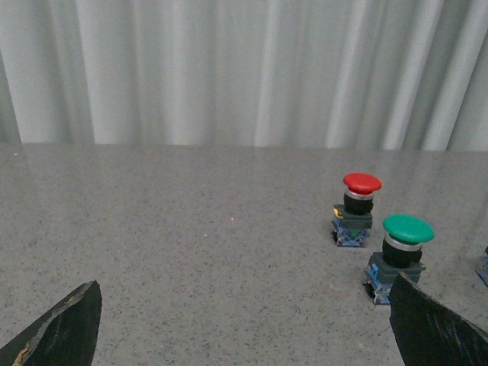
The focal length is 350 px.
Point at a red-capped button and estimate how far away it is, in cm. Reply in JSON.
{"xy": [362, 183], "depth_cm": 35.6}
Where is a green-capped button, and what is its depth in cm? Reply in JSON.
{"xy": [406, 228], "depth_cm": 28.6}
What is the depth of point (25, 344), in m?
0.071
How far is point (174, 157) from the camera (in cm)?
63.5
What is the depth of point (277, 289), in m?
0.329
